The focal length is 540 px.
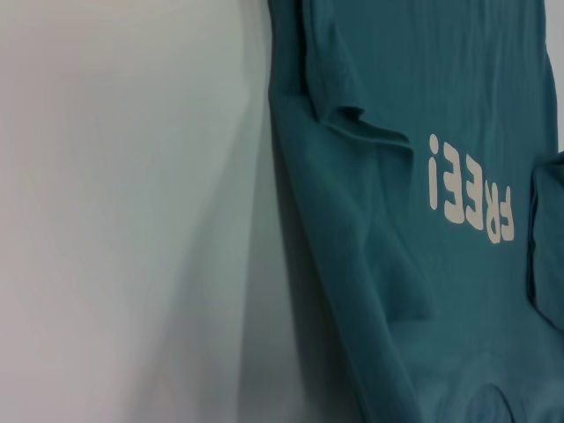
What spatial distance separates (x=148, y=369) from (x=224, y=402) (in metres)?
0.035

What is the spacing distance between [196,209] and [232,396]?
0.066 m

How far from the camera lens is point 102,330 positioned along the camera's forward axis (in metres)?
0.151

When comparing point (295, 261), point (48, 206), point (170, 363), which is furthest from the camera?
point (295, 261)

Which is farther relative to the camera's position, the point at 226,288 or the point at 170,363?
the point at 226,288

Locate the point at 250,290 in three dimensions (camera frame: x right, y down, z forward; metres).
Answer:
(-0.009, 0.028, 0.200)

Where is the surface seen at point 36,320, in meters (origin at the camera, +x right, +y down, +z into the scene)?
(-0.060, 0.027, 0.137)

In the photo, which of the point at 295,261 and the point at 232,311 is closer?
the point at 232,311

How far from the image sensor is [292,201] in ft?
0.745

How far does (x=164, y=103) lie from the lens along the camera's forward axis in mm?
179

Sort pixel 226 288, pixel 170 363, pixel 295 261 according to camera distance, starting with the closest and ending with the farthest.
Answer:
pixel 170 363
pixel 226 288
pixel 295 261

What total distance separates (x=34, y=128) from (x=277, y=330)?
0.376 feet

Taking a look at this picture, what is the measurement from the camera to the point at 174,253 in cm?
17.4

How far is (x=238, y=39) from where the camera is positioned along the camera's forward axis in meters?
0.213

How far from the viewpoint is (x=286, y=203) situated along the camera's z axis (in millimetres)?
224

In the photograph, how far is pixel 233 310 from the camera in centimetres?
19.2

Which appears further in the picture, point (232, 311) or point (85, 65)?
point (232, 311)

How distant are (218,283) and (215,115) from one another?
0.200ft

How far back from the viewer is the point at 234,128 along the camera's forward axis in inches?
8.04

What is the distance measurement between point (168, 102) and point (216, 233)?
0.157 feet

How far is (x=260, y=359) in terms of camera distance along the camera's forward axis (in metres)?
0.200

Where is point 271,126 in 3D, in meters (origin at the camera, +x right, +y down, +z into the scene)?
(-0.002, -0.037, 0.223)

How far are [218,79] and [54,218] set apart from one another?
0.283 ft
